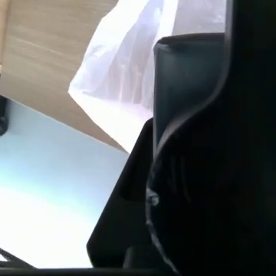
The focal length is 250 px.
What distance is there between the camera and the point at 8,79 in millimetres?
635

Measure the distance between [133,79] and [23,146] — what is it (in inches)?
64.49

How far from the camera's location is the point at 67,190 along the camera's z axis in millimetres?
1624

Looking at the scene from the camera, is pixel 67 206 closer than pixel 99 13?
No

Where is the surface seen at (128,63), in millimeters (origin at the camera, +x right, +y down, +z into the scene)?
(-13, -109, 374)

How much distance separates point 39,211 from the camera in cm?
176.9

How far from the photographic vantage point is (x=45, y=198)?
68.07 inches

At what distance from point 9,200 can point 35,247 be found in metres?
0.385

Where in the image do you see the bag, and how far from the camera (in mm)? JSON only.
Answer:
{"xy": [139, 62], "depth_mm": 378}

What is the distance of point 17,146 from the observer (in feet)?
6.118

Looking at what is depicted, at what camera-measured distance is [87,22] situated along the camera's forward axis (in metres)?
0.495

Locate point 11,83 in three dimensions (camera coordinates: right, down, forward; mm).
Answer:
(-288, -125, 630)

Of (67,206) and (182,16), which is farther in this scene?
(67,206)

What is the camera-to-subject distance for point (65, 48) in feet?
1.734

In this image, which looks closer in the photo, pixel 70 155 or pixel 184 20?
pixel 184 20

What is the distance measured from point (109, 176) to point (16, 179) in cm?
80.5

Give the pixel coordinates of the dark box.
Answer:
(184, 84)

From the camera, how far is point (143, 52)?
1.225 ft

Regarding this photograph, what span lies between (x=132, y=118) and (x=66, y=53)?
10.08 inches
